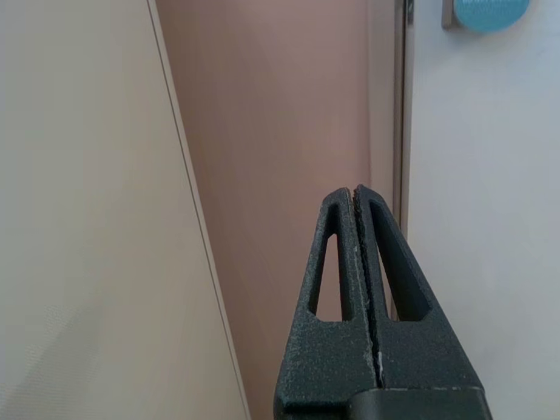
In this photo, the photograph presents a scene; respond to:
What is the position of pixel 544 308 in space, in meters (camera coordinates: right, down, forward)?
(0.457, 0.170, 0.634)

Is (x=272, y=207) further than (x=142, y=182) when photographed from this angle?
Yes

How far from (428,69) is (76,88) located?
0.399 meters

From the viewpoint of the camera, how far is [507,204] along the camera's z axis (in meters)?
0.559

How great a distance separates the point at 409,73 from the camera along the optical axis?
1.648 feet

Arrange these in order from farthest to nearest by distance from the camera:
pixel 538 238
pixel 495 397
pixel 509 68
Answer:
1. pixel 495 397
2. pixel 538 238
3. pixel 509 68

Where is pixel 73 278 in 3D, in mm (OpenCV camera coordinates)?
(-131, 44, 264)

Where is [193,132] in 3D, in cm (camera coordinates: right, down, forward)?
(-12.4, -11.2, 59.1)

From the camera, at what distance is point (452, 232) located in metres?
0.584

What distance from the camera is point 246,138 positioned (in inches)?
23.12

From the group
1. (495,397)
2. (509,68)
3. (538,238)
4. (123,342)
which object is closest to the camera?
(123,342)

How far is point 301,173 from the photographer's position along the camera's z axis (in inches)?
23.75

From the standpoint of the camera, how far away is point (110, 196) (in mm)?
315

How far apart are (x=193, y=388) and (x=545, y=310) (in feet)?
1.931

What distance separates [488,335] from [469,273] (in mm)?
147

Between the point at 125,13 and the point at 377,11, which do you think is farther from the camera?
the point at 377,11

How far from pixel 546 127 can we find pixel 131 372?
57.1 cm

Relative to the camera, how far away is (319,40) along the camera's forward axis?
1.716 ft

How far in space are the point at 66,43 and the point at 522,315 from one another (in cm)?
73.5

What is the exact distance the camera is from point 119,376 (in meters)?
0.303

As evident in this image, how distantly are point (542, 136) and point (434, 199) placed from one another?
16.8 centimetres

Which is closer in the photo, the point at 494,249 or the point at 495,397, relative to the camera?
the point at 494,249

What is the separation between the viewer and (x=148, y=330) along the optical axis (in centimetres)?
35.2
